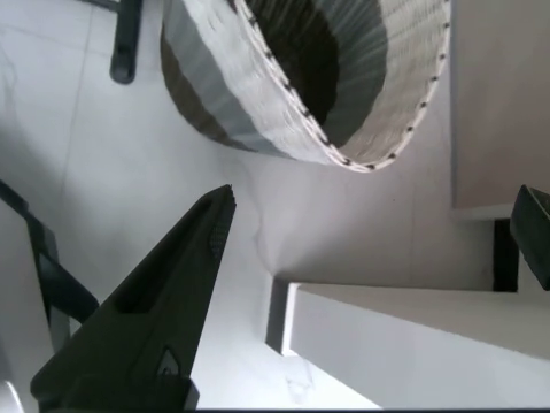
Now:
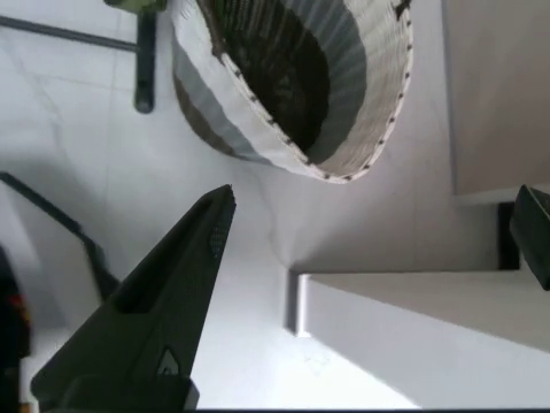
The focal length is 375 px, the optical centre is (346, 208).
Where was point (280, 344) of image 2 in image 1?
[261, 365]
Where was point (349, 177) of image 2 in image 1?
[372, 166]
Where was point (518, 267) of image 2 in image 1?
[515, 289]
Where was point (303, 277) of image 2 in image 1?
[292, 287]
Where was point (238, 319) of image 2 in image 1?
[212, 332]
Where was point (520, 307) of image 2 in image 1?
out of view
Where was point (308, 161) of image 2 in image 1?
[327, 141]
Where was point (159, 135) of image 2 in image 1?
[137, 111]
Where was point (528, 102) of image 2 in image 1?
[540, 115]
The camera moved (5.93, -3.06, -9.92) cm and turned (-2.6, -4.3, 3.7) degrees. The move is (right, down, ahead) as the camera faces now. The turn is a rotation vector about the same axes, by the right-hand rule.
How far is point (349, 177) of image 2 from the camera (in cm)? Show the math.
Same point in image 1: (372, 166)
Lens distortion: small
Without the rotation = (372, 166) rotated by (2.6, 4.3, -3.7) degrees = (397, 146)
Parallax in x = 397 − 349 = 48 px
Pixels from centre = 397 − 346 = 51 px
Depth = (focal length × move right − pixels from centre × move ahead) / parallax = (375 × 5.93 − 51 × (-9.92)) / 48 = (2223.75 − (-505.92)) / 48 = 2729.67 / 48 = 56.9 cm
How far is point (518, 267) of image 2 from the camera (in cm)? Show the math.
Same point in image 1: (515, 289)
Lens distortion: small
Without the rotation = (515, 289) rotated by (2.6, 4.3, -3.7) degrees = (553, 262)
Parallax in x = 553 − 518 = 35 px
Pixels from centre = 553 − 346 = 207 px
Depth = (focal length × move right − pixels from centre × move ahead) / parallax = (375 × 5.93 − 207 × (-9.92)) / 35 = (2223.75 − (-2053.44)) / 35 = 4277.19 / 35 = 122.2 cm
